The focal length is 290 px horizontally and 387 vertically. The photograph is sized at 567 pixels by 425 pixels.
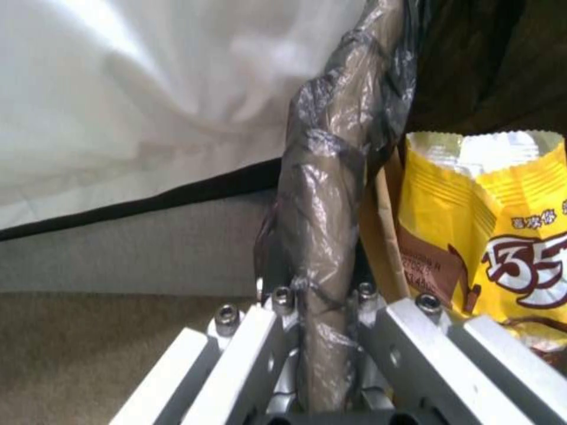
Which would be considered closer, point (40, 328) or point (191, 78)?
point (191, 78)

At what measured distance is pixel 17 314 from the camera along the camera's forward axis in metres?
0.38

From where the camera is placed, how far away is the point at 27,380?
0.35m

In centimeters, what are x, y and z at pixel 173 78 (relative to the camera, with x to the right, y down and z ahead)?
(-5.3, -4.9, 14.1)

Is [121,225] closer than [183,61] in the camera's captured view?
No

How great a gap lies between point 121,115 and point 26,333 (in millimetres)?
369

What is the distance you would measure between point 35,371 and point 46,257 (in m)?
0.11

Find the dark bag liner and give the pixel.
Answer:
(330,236)

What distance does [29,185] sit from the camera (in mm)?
170

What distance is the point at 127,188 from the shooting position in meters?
0.21

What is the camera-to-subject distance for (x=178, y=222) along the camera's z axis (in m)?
0.33

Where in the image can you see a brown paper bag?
[383,247]

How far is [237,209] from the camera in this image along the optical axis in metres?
0.32

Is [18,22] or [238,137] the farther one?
[238,137]

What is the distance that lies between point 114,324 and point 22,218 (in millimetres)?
240

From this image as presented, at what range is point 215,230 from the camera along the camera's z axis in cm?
34.2

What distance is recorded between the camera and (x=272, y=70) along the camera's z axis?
15.6 centimetres

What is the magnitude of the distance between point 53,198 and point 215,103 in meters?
0.13

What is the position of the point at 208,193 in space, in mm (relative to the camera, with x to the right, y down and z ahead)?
(-74, -14, 290)

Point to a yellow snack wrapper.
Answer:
[489, 213]
